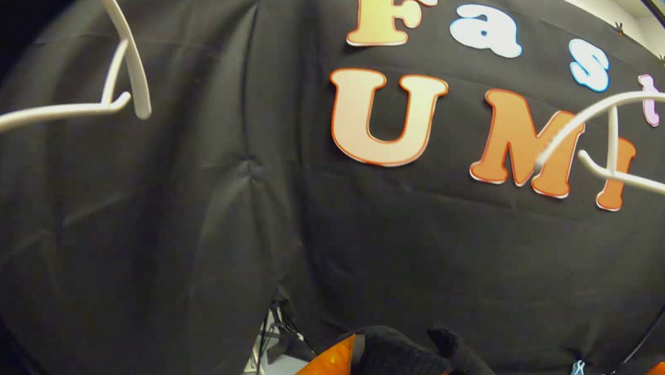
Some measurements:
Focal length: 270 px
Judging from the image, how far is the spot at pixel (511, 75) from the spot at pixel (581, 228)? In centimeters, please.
61.9 cm
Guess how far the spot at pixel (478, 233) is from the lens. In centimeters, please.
74.2 cm
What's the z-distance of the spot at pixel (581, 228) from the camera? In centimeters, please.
59.3 cm
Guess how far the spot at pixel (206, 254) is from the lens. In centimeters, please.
68.6 cm
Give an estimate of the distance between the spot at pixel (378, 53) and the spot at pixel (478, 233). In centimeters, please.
71.1 cm
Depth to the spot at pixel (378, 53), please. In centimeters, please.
71.4 cm
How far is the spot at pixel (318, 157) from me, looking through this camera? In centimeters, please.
85.1 cm
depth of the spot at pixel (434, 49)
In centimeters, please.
66.5 cm
